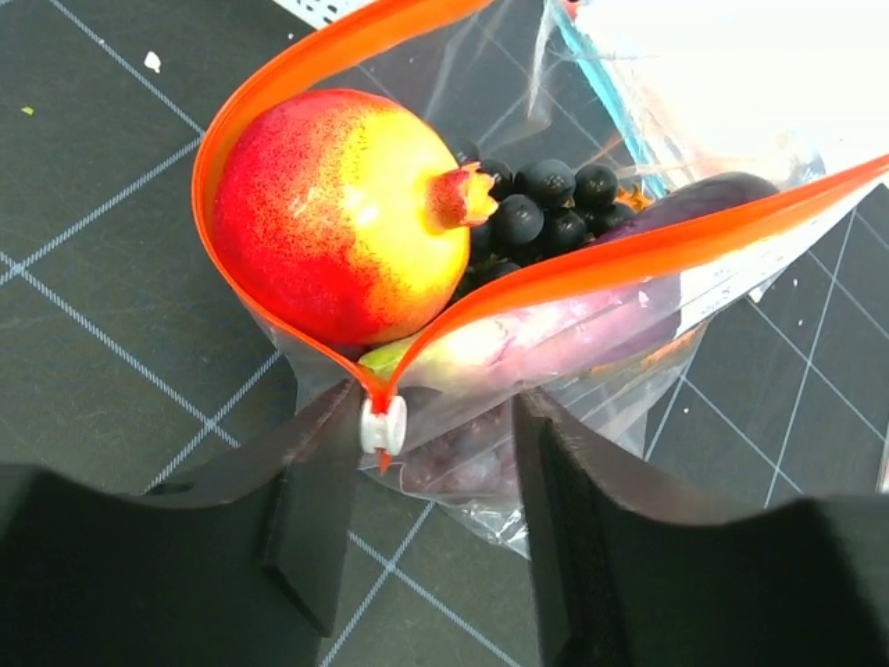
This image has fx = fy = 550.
Query: So if the food located at [347, 207] were to go to where the white slider located at [384, 431] is, what's that move in the camera's left/right, up/down and forward/back?
Result: Right: 0.8 cm, down: 5.5 cm, forward: 0.8 cm.
Query: Is the gripper opening of 10 cm too narrow to fit around the food located at [347, 207]?
Result: Nope.
